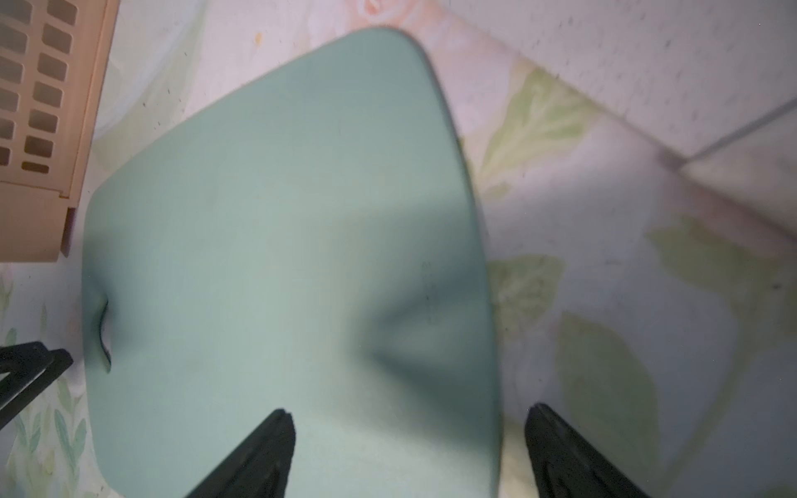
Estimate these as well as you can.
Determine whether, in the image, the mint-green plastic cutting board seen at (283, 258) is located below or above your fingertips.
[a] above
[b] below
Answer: a
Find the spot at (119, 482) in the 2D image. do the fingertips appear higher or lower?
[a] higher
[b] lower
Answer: a
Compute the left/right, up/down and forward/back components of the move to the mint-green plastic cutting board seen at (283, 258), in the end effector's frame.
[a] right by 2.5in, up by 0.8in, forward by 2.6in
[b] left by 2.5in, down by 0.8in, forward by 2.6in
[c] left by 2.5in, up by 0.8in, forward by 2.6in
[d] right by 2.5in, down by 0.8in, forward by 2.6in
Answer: c
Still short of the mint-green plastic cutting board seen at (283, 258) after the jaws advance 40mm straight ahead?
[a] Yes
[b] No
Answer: a
